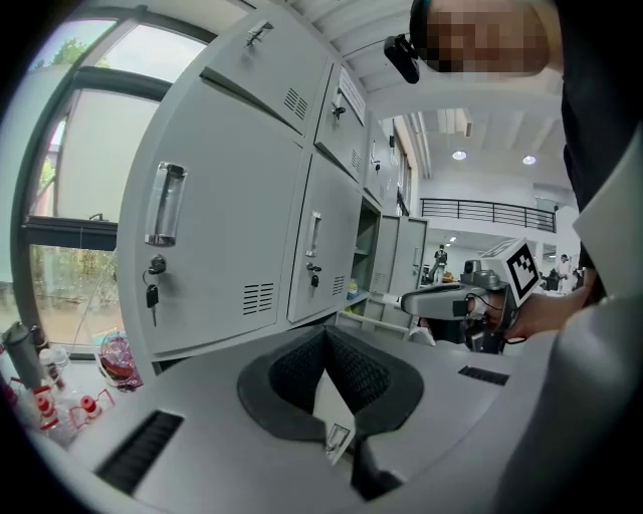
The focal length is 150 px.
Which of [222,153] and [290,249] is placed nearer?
[222,153]

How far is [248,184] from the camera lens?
0.24 m

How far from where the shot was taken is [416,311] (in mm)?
161

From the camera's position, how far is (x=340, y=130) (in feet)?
1.30

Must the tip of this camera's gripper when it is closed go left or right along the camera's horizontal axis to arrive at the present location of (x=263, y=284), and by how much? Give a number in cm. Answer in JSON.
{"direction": "left", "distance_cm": 12.6}

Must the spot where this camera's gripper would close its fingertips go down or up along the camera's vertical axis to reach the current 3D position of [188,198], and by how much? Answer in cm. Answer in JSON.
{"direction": "up", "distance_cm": 13.3}

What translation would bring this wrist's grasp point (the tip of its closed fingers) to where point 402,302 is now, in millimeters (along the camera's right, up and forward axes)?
(97, -9, 69)

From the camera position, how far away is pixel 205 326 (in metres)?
0.20

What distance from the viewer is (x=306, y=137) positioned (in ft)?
1.05

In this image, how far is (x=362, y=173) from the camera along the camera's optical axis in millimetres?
553

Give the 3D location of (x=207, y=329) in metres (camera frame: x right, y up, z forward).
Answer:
(-0.195, -0.128, 0.207)

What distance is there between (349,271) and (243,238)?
40.9 centimetres

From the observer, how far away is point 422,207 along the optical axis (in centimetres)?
532.8

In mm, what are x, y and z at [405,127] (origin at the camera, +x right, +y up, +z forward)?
(2434, 3714, 3318)

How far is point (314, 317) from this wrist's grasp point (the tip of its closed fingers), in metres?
0.36

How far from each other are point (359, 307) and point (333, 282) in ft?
1.39

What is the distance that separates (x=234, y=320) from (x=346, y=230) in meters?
0.41

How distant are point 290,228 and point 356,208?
0.31 meters

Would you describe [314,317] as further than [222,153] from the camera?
Yes

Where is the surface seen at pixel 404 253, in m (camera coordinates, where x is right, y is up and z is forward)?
(0.437, 0.008, 0.746)

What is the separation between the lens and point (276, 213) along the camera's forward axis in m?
0.30

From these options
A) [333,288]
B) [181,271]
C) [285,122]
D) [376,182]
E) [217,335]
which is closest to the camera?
[181,271]

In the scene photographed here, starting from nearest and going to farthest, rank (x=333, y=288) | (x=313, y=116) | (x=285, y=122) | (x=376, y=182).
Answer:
1. (x=285, y=122)
2. (x=313, y=116)
3. (x=333, y=288)
4. (x=376, y=182)

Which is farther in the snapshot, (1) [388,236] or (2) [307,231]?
(1) [388,236]

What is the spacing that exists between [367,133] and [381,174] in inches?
8.75

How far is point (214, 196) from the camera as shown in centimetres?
19.5

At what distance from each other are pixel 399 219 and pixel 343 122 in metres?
0.55
